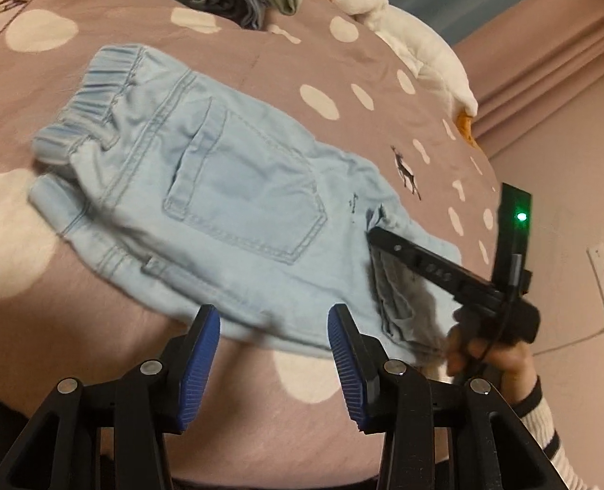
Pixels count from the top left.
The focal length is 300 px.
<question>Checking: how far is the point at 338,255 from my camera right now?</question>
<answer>239 millimeters</answer>
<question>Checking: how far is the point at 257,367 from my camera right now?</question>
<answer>156 millimeters</answer>
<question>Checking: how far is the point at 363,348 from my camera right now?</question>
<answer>91 millimeters</answer>
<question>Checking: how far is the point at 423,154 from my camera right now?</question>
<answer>627 millimeters</answer>
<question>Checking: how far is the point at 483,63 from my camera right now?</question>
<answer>1134 millimeters</answer>
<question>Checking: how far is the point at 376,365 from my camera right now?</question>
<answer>83 millimeters</answer>
